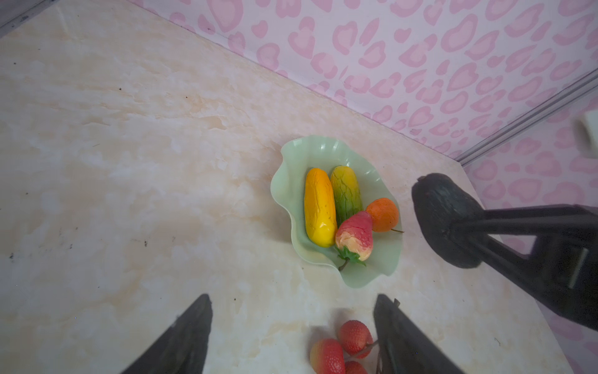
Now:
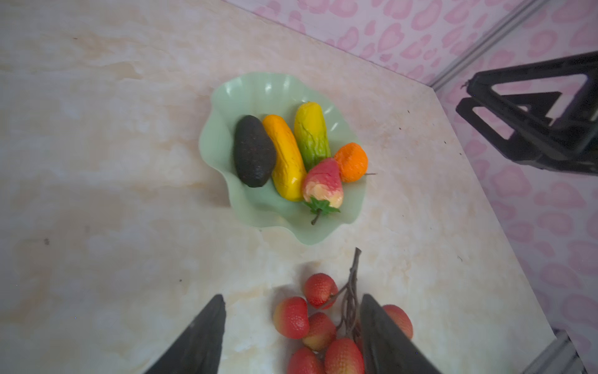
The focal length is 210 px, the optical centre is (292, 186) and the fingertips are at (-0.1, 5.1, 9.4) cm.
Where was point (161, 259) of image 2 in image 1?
[222, 276]
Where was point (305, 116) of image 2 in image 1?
[343, 173]
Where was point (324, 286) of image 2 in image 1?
[361, 333]
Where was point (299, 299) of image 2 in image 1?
[336, 342]
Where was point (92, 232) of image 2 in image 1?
[176, 242]
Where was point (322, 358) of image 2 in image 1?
out of view
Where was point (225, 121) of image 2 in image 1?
[288, 169]
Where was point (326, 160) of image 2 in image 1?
[361, 214]
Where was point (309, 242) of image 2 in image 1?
[351, 285]
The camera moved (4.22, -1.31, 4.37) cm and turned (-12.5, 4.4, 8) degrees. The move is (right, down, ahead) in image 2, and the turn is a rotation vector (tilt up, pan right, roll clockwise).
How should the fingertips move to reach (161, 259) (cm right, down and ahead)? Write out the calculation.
In image 1: (222, 276)
Lens distortion: small
With the camera's turn undone = (222, 276) rotated by (12.5, -4.4, -8) degrees = (219, 237)
Shift in x = 219 − 161 = 58 px
Pixels from centre = 219 − 292 = -73 px
Depth = (focal length × move right − pixels from centre × move ahead) ÷ shift = (210 × 4.22 − (-73) × 4.37) ÷ 58 = (886.2 − (-319.01)) ÷ 58 = 1205.21 ÷ 58 = 20.8 cm
Right of the camera ≈ -13.1 cm
Down from the camera ≈ 6.8 cm
From the fingertips = (right, down, depth) − fingertips = (-13.1, 6.8, 20.8) − (-0.1, 5.1, 9.4) = (-13.0, 1.7, 11.4) cm
Would closing now pinch that exact spot? no
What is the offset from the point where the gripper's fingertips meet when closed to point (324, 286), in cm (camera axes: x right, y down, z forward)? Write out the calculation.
In image 1: (361, 333)
Lens distortion: small
With the camera's turn undone = (361, 333) rotated by (12.5, -4.4, -8) degrees = (351, 263)
Shift in x = 351 − 324 = 27 px
Pixels from centre = 351 − 292 = 59 px
Depth = (focal length × move right − pixels from centre × move ahead) ÷ shift = (210 × 4.22 − 59 × 4.37) ÷ 27 = (886.2 − 257.83) ÷ 27 = 628.37 ÷ 27 = 23.3 cm
Right of the camera ≈ 3.5 cm
Down from the camera ≈ 10.5 cm
From the fingertips = (right, down, depth) − fingertips = (3.5, 10.5, 23.3) − (-0.1, 5.1, 9.4) = (3.6, 5.4, 13.9) cm
Would closing now pinch that exact spot? no
